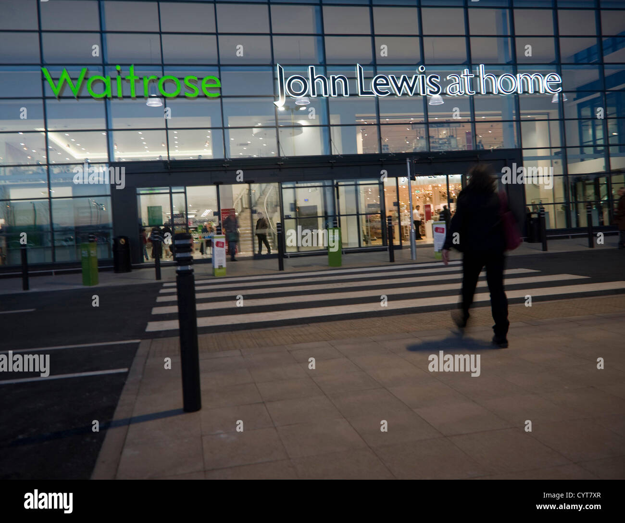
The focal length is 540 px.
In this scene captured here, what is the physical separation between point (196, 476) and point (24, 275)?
13.0 metres

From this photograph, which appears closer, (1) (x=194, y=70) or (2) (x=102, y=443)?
(2) (x=102, y=443)

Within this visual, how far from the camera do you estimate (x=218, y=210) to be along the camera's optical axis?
69.4 feet

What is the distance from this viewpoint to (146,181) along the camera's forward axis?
20.5m

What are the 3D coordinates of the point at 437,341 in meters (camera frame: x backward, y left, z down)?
(-6.07, -1.40, 0.90)

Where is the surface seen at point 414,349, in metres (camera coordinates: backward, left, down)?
(-5.79, -1.09, 0.94)

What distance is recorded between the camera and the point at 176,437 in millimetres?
3752

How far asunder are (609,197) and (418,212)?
8886mm

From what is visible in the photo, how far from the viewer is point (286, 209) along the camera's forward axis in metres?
21.6

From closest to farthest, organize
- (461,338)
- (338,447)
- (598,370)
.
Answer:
(338,447), (598,370), (461,338)

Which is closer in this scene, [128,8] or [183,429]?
[183,429]

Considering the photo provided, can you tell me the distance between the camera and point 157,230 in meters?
20.6

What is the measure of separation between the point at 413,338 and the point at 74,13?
20.3 meters

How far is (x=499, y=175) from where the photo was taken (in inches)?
920

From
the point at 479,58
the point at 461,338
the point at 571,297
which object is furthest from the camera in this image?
the point at 479,58

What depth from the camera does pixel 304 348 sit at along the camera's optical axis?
6.15 meters

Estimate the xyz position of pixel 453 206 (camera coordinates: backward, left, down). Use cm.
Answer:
(-2303, -597, -233)

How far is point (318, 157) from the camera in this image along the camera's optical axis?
21.0 metres

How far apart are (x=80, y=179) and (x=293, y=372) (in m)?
18.0

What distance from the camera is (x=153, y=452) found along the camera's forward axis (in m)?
3.52

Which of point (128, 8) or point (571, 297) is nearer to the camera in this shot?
point (571, 297)

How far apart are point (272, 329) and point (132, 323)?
240 cm

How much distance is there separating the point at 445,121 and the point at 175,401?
21.5 m
